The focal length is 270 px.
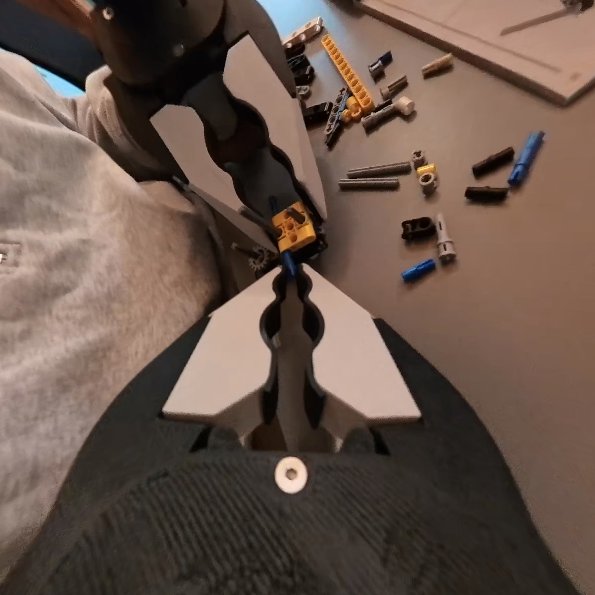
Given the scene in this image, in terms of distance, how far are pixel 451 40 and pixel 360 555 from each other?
9.12 inches

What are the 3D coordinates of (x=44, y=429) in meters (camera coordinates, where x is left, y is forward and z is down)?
(0.132, 0.139, 0.068)

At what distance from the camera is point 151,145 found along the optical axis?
0.480 feet

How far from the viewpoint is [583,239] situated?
0.10 metres

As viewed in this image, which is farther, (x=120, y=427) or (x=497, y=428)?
(x=497, y=428)

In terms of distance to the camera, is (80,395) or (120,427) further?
(80,395)

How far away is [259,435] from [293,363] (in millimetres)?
53

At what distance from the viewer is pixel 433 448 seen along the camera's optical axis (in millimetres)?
60

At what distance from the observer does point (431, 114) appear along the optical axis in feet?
0.50

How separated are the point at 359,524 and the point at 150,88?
20.1cm

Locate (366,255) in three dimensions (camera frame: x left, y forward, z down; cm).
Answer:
(-4.0, 15.6, -2.5)

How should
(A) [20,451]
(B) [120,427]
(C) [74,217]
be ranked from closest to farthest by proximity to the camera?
(B) [120,427], (A) [20,451], (C) [74,217]

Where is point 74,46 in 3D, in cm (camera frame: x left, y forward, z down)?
(80.7, 92.6, -91.2)

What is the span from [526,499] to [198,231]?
0.814ft

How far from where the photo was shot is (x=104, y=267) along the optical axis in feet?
0.66

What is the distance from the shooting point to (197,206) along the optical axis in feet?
0.82

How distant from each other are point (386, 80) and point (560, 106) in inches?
4.08

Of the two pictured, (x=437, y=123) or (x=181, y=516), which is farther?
(x=437, y=123)

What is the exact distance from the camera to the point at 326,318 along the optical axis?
9.5 cm

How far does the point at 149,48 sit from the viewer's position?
0.443 feet

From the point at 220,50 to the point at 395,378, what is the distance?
177 millimetres

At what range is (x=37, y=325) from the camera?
0.16m

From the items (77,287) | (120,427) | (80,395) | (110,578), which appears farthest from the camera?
(77,287)
